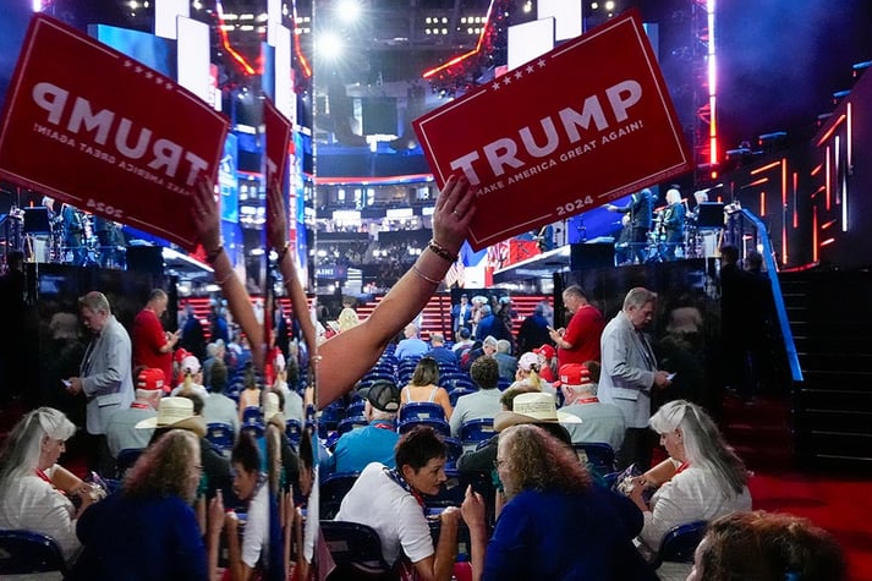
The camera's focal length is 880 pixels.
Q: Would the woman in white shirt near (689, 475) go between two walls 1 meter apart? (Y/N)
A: Y.
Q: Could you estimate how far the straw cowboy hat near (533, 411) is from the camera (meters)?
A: 4.143 meters.
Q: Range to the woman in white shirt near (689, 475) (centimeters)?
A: 404.0 centimeters.
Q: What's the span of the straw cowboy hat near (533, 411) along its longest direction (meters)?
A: 0.401 meters.
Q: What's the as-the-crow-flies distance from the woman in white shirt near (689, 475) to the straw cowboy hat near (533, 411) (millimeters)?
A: 759 millimeters.
